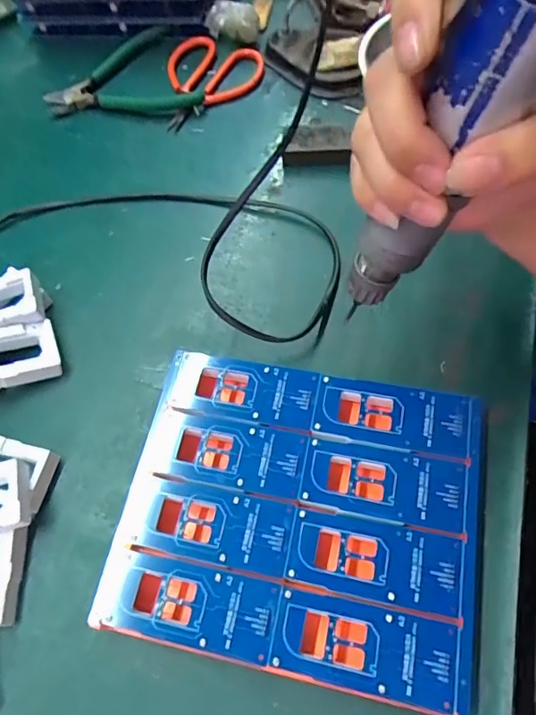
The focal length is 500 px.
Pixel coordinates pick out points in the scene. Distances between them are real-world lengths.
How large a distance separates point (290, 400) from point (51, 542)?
0.167m

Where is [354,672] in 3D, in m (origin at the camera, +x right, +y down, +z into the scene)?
(0.041, 0.151, 0.242)

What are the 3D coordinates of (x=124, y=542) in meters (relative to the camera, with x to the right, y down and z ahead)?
(-0.079, 0.102, 0.278)

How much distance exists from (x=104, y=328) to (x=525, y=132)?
0.287 metres

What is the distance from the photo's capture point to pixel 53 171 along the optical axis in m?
0.467

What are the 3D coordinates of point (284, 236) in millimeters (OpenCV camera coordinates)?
(13, -93, 386)

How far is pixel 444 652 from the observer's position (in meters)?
0.244

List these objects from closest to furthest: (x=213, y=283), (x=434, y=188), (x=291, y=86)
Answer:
(x=434, y=188) < (x=213, y=283) < (x=291, y=86)

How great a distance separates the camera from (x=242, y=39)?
488 mm

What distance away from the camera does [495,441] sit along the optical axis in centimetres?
30.1

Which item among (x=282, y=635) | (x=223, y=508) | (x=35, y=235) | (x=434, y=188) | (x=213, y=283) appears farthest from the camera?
(x=35, y=235)

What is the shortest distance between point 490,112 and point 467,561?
0.210 meters

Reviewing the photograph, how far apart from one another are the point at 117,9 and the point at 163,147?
0.177m

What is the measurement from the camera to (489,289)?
1.106 ft

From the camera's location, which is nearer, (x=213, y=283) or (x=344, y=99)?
(x=213, y=283)

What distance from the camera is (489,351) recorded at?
1.085ft

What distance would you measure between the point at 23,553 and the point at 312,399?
0.624 ft

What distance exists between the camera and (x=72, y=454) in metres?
0.325

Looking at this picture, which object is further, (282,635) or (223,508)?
(223,508)

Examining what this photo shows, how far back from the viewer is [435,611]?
0.251 m

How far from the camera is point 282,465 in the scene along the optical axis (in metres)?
0.289

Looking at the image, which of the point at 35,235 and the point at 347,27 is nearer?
the point at 35,235

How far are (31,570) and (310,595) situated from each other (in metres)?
0.165
